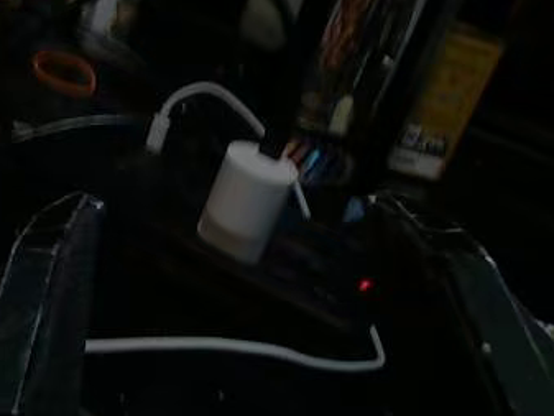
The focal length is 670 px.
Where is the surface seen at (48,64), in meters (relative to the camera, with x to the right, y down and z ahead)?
(-0.170, -0.106, 0.475)

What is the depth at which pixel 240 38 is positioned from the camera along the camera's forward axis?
550 millimetres

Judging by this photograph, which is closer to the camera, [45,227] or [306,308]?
[45,227]

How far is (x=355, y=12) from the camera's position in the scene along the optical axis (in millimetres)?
477

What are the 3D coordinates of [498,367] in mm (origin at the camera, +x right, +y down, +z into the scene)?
(23, 16, 75)

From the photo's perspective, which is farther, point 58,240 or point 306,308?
point 306,308

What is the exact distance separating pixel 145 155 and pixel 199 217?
6.7 cm

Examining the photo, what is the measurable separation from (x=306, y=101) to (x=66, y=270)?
1.424 feet

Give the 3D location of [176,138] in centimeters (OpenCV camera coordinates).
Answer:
(-6.3, -4.3, 41.1)

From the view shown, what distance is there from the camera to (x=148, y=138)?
1.288 ft

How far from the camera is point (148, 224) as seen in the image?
1.049ft

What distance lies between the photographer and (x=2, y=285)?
0.262 feet

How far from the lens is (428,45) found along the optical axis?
50.8 centimetres

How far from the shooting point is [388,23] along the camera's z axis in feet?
1.566

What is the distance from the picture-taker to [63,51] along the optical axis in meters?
0.509

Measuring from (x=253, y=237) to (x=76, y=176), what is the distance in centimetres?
10.4

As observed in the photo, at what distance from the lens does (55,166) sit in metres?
0.348

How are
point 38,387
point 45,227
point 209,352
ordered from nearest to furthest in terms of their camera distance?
1. point 38,387
2. point 45,227
3. point 209,352

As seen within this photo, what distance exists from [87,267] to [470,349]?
0.051 metres

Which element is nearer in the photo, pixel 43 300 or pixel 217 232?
pixel 43 300

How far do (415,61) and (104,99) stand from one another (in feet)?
0.762

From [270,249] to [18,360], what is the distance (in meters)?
0.266

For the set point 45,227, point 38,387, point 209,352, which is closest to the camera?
point 38,387
